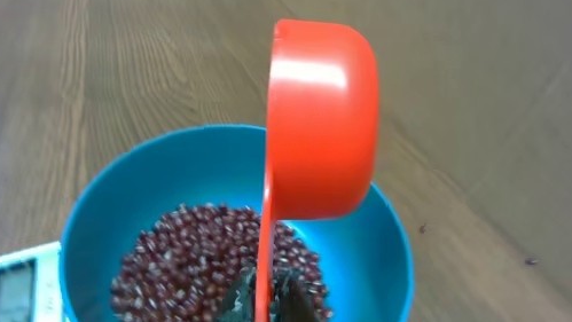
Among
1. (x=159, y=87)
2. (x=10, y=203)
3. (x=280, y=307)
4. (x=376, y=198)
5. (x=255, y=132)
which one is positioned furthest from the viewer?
(x=159, y=87)

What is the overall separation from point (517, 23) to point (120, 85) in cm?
42.3

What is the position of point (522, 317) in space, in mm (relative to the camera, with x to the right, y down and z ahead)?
(185, 123, 298)

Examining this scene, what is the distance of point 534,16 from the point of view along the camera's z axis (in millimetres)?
321

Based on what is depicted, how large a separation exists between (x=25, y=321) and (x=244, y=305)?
206 mm

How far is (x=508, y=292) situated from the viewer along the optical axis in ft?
1.030

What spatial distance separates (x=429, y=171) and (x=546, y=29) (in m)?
0.174

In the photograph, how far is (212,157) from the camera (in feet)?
0.816

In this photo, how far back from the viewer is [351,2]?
1.849 ft

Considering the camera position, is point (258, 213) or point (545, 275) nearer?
point (258, 213)

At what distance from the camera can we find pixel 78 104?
39.9cm

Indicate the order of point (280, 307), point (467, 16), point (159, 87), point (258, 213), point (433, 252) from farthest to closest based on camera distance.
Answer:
point (159, 87) → point (467, 16) → point (433, 252) → point (258, 213) → point (280, 307)

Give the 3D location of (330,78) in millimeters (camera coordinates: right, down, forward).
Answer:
(10, -19, 88)

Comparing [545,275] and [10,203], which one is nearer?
[10,203]

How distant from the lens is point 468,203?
393 millimetres

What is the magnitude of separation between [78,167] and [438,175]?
37.0cm

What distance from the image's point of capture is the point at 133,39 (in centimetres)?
54.2

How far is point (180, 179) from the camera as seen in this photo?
244 millimetres

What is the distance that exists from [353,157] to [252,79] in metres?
0.443

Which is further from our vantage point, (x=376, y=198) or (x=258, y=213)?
(x=258, y=213)

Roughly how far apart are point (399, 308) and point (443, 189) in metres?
0.267

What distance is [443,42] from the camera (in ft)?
1.356

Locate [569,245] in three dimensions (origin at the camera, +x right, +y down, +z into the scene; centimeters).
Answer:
(23.6, 7.1, 31.7)
